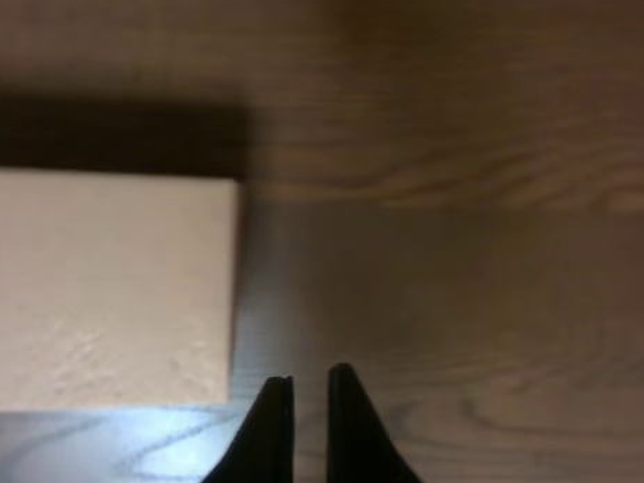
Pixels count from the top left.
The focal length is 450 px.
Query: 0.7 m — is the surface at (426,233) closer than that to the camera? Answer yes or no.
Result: Yes.
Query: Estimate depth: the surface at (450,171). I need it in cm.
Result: Maybe 39.8 cm.
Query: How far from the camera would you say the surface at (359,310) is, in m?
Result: The depth is 0.397 m.
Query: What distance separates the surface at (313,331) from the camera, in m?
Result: I'd say 0.391 m.
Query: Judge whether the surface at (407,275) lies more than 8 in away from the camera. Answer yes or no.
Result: Yes.
